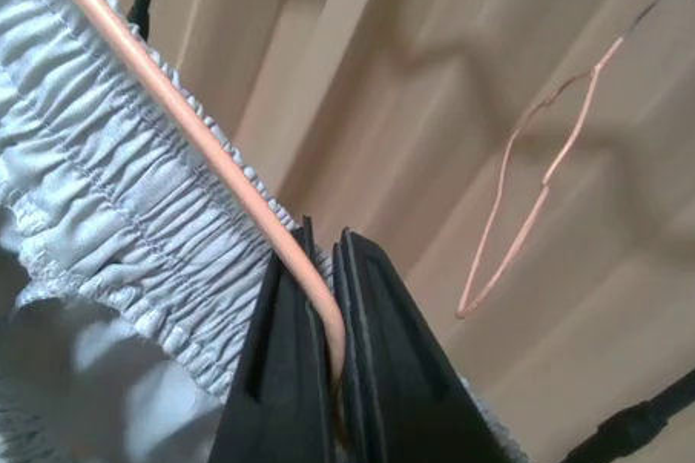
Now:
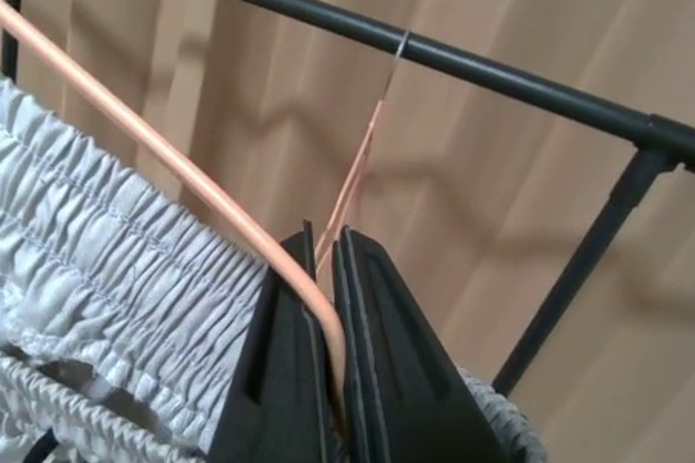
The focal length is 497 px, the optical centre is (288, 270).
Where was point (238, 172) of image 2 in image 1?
[372, 112]
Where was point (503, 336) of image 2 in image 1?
[641, 343]
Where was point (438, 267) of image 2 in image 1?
[582, 253]
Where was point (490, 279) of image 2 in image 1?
[646, 278]
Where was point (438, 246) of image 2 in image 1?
[589, 229]
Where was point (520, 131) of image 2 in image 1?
out of view
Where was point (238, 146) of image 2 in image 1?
[381, 80]
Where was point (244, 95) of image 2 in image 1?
[406, 22]
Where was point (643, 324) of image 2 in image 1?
out of view
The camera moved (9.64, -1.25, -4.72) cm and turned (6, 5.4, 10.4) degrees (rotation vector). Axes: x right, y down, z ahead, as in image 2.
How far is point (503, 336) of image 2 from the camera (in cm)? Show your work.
Same point in image 1: (641, 343)
Lens distortion: too large to triangulate
Depth by eye ≈ 68.4 cm
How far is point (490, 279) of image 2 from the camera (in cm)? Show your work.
Same point in image 1: (646, 278)
Lens distortion: too large to triangulate
Depth by eye ≈ 65.5 cm
